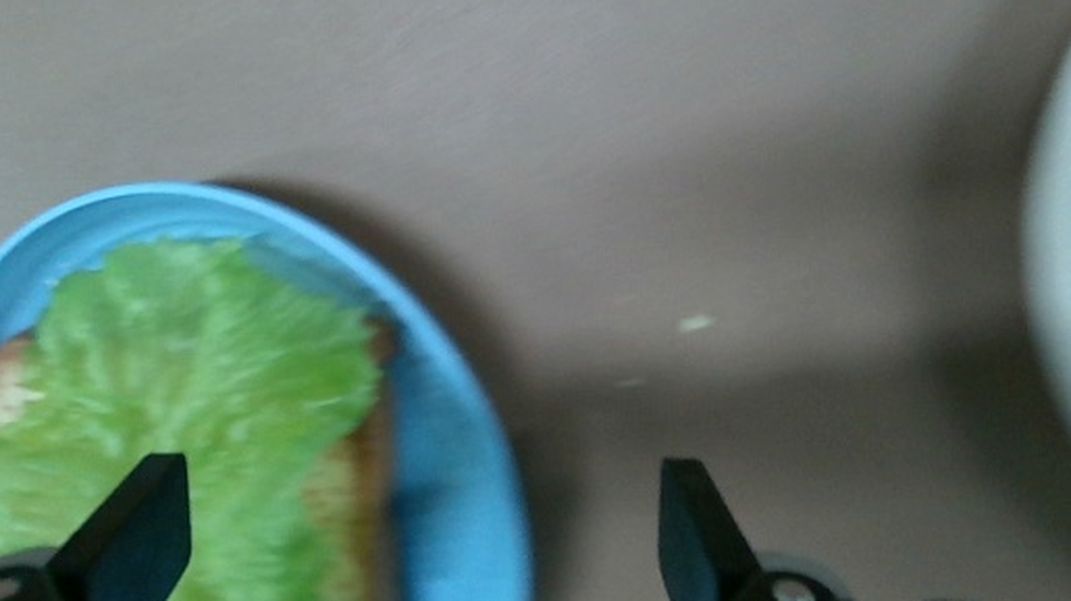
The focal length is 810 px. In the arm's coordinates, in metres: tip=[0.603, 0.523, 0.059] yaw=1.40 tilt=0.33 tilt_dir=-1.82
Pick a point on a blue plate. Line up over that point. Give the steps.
Blue plate: pixel (464, 550)
Where the gripper would land: (518, 378)
Gap right in the picture ≈ -0.015 m
Gap up in the picture ≈ -0.049 m
Picture right, in the arm's axes = (cos(yaw), sin(yaw)) = (cos(1.40), sin(1.40)) = (0.170, 0.985)
Picture up, in the arm's axes = (-sin(yaw), cos(yaw)) = (-0.985, 0.170)
Move = gap right * picture right + gap up * picture up = -0.015 * (0.170, 0.985) + (-0.049) * (-0.985, 0.170) = (0.046, -0.023) m
Target = tip + move = (0.603, 0.523) + (0.046, -0.023) = (0.649, 0.500) m
Distance to move = sqrt(0.046^2 + (-0.023)^2) = 0.051 m
Already lined up (within 0.02 m)? 0.051 >= 0.02, so no
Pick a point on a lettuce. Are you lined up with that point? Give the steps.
Lettuce: pixel (177, 348)
Where the gripper would land: (518, 378)
Gap right in the picture ≈ -0.085 m
Gap up in the picture ≈ 0.012 m
Picture right, in the arm's axes = (cos(yaw), sin(yaw)) = (cos(1.40), sin(1.40)) = (0.170, 0.985)
Picture up, in the arm's axes = (-sin(yaw), cos(yaw)) = (-0.985, 0.170)
Move = gap right * picture right + gap up * picture up = -0.085 * (0.170, 0.985) + 0.012 * (-0.985, 0.170) = (-0.026, -0.082) m
Target = tip + move = (0.603, 0.523) + (-0.026, -0.082) = (0.577, 0.441) m
Distance to move = sqrt((-0.026)^2 + (-0.082)^2) = 0.086 m
Lined up (within 0.02 m)? 0.086 >= 0.02, so no
